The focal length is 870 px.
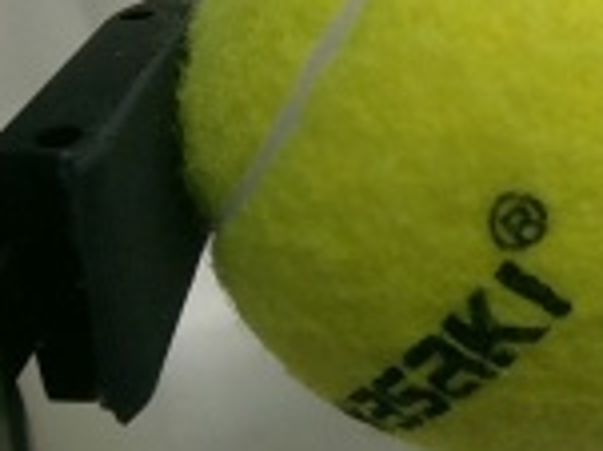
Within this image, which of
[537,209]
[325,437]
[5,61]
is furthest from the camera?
[325,437]

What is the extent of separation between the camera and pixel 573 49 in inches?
2.57

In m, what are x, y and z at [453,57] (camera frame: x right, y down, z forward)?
(0.012, -0.013, 0.068)

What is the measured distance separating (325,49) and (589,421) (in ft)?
0.136

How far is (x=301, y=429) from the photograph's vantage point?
0.188m

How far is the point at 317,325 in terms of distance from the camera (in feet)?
0.278

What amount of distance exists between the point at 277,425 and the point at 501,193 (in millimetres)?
128

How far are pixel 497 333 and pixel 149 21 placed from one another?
5.3cm

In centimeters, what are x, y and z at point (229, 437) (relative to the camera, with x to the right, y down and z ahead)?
(-1.4, 4.3, 18.8)

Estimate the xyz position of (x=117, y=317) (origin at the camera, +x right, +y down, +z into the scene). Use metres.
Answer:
(-0.016, 0.008, 0.085)

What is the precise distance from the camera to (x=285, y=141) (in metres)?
0.078

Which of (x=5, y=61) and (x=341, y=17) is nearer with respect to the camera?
(x=341, y=17)

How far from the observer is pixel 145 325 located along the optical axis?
0.298 ft

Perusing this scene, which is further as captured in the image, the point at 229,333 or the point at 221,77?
the point at 229,333

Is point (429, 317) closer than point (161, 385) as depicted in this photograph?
Yes

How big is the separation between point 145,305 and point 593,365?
0.043 m

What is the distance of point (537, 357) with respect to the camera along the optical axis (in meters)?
0.075

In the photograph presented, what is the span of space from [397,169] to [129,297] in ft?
0.098

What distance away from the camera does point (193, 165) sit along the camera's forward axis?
0.305ft

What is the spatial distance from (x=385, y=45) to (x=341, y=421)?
0.130m

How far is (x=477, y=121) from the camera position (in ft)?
0.224

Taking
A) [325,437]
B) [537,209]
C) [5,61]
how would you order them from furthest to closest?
[325,437], [5,61], [537,209]

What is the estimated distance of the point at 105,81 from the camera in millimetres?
89
